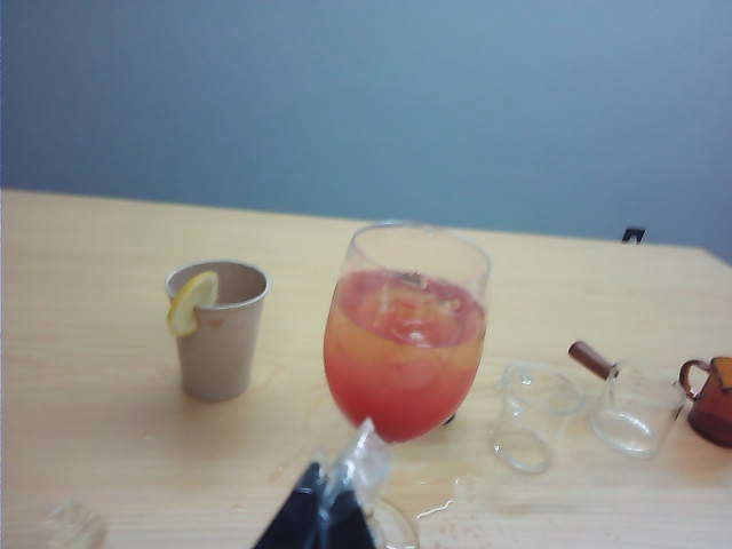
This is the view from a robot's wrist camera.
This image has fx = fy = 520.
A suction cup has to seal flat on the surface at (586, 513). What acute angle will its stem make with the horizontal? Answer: 90°
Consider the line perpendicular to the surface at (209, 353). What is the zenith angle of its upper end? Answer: 81°
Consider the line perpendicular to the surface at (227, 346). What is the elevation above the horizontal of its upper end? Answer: 8°
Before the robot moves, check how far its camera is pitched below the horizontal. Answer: 26°
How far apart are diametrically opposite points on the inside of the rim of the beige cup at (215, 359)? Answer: 70 mm
